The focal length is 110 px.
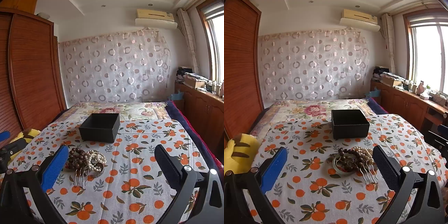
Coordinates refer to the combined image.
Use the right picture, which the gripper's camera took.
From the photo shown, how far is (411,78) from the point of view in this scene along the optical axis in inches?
64.43

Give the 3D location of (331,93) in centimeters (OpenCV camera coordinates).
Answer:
(-8.1, -39.0, 225.4)

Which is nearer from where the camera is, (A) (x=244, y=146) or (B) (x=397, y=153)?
(B) (x=397, y=153)

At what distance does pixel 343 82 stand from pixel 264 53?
1821mm

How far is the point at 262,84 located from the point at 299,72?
33.99 inches

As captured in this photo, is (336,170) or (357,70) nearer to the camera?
(336,170)

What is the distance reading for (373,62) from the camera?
2.125m

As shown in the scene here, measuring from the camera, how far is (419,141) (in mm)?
332

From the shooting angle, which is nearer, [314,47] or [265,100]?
[314,47]

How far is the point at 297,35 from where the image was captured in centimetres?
159.1

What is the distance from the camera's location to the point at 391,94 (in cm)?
167.2

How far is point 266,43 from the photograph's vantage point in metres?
1.473

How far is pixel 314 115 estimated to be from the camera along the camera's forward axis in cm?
111.4

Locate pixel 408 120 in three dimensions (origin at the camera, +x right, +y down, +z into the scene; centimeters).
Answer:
(110.3, 11.0, 131.6)

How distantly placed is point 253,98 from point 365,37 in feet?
7.758

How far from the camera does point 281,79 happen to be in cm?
188.2

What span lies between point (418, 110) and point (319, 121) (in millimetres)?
1380
